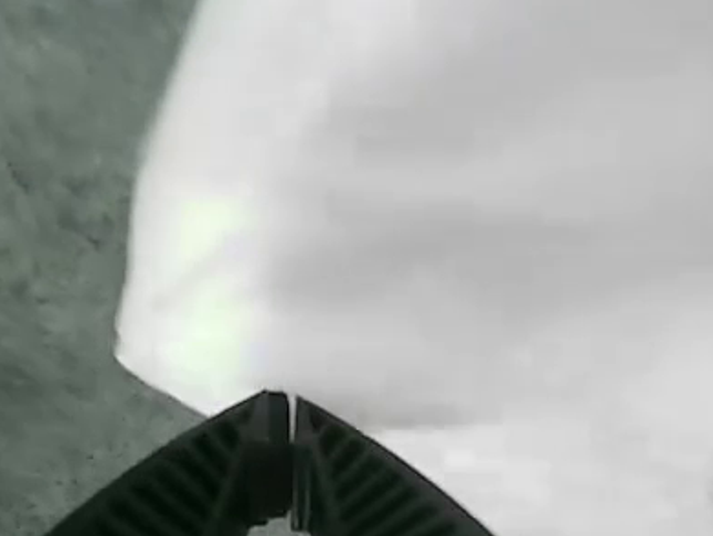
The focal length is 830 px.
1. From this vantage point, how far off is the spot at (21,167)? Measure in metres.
Approximately 0.151 metres
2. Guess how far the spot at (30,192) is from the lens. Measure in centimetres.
Approximately 15.3 centimetres
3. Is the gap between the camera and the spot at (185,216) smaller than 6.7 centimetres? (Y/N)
N
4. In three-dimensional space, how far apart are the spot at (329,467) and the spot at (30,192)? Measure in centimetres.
Approximately 8.1 centimetres
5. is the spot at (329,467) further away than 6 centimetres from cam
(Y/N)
Y
